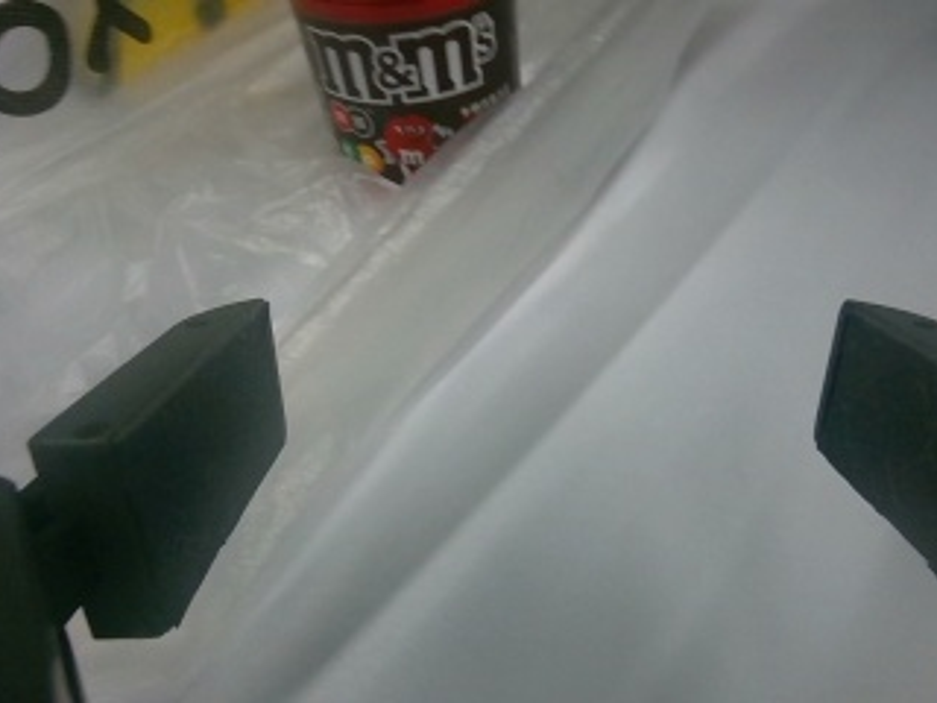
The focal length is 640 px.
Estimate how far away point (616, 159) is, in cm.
21.4
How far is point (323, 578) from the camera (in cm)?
12.8
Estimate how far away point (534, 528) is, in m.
0.132
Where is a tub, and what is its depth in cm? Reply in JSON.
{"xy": [405, 71], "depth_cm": 17.0}
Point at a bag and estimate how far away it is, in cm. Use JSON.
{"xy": [106, 221], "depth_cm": 21.4}
